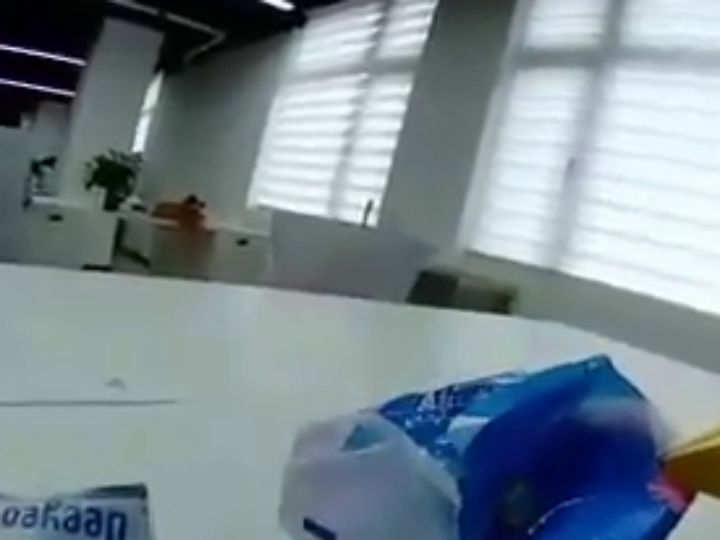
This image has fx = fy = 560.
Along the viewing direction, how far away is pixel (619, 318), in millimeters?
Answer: 2161 millimeters.
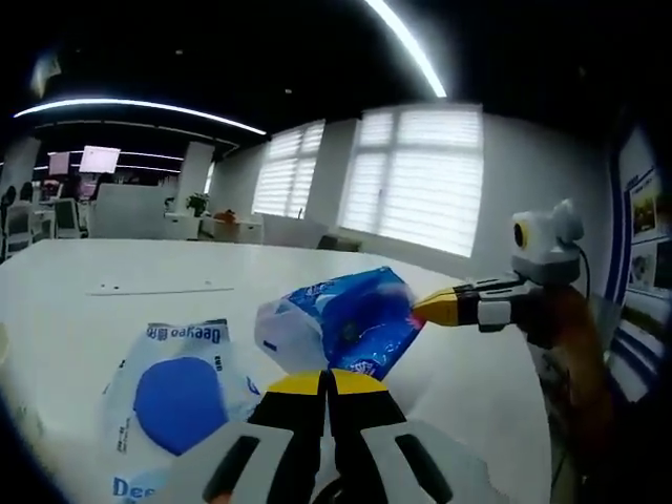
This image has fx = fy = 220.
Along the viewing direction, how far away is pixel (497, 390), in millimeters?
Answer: 202 millimeters.
